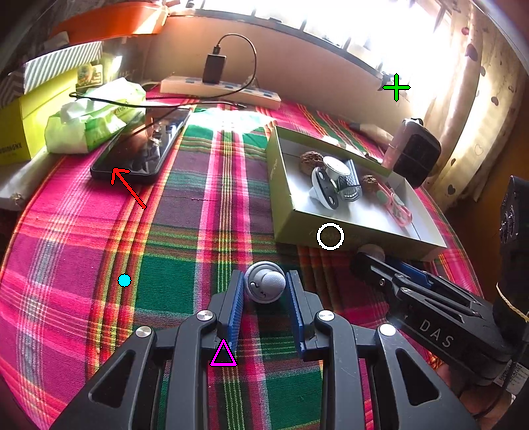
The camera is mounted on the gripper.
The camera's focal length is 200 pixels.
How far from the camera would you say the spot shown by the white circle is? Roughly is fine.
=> 0.15m
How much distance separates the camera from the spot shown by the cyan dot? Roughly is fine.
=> 0.10m
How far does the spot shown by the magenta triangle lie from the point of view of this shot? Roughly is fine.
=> 0.06m
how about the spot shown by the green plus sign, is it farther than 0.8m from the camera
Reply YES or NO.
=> NO
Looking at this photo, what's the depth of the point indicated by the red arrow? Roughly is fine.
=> 0.14m
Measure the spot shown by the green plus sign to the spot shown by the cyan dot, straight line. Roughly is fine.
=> 0.82m
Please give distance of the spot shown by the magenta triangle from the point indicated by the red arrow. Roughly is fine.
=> 0.17m
